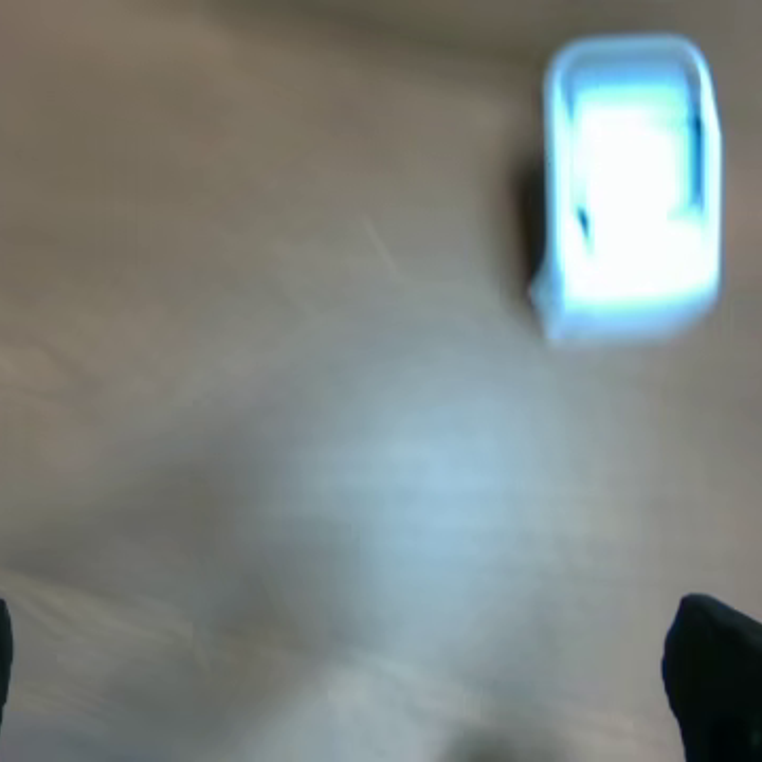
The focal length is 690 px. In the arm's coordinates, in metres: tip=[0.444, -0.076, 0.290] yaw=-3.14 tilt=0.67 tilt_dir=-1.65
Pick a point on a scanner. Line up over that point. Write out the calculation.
Scanner: pixel (629, 189)
Going straight down, the gripper lands at: (290, 553)
Error right in the picture ≈ 0.170 m
Error up in the picture ≈ 0.188 m
Picture right, in the arm's axes = (cos(yaw), sin(yaw)) = (cos(-3.14), sin(-3.14)) = (-1.000, -0.002)
Picture up, in the arm's axes = (-sin(yaw), cos(yaw)) = (0.002, -1.000)
Move = error right × picture right + error up × picture up = 0.170 × (-1.000, -0.002) + 0.188 × (0.002, -1.000) = (-0.170, -0.188) m
Target = tip + move = (0.444, -0.076) + (-0.170, -0.188) = (0.274, -0.264) m
Length of the move = √((-0.170)² + (-0.188)²) = 0.253 m
Lined up already (within 0.02 m)? 0.253 ≥ 0.02, so no
